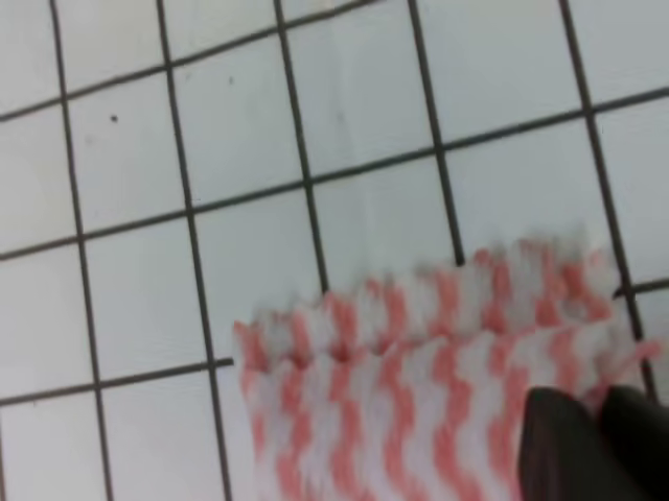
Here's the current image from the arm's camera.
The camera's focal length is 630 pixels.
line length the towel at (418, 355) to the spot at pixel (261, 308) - 63 mm
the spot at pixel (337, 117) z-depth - 205 mm
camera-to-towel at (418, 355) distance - 167 mm
